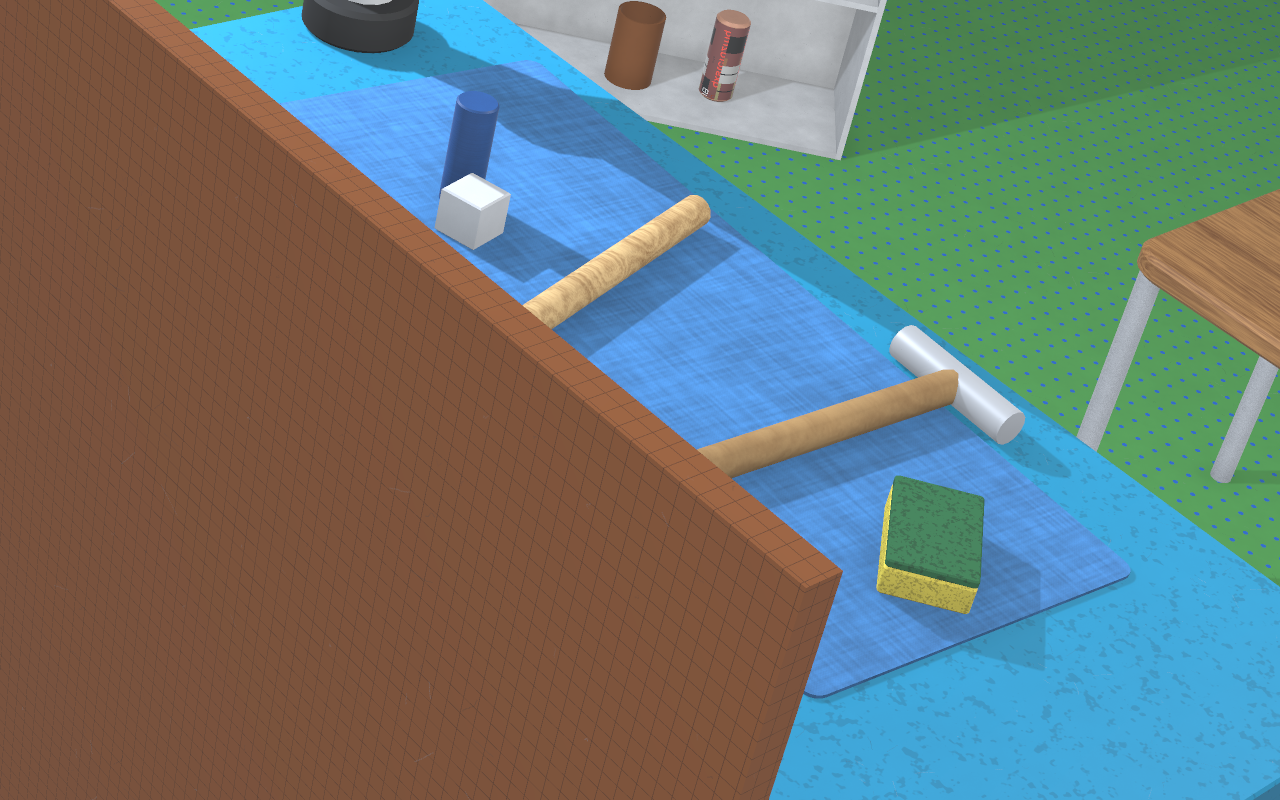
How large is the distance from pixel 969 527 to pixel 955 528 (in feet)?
0.033

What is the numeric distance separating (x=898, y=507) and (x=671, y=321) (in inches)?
9.99

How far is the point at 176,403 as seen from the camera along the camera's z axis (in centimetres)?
121.9

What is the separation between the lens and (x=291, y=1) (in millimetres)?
3828

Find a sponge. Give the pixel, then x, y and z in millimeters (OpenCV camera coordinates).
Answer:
(931, 545), at (181, 91, 1565)

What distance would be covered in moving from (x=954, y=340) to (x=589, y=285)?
175.8 centimetres

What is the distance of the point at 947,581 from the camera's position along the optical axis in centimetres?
154.7

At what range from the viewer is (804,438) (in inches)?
64.90

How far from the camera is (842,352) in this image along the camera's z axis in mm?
1774

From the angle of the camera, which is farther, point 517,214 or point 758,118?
point 758,118

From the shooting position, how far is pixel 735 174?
3677 mm

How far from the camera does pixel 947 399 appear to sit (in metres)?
1.731

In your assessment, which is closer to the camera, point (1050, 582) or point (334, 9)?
point (1050, 582)

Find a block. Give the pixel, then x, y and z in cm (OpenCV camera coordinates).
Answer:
(472, 211), at (-11.8, -13.2, 176.7)

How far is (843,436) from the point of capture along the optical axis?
1673mm

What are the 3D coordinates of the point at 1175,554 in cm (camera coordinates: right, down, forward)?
(35.4, 10.2, 166.3)

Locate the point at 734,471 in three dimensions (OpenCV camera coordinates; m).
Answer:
(0.061, 0.046, 1.614)

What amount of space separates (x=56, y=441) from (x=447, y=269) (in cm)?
37.0

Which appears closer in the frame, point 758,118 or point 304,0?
point 304,0
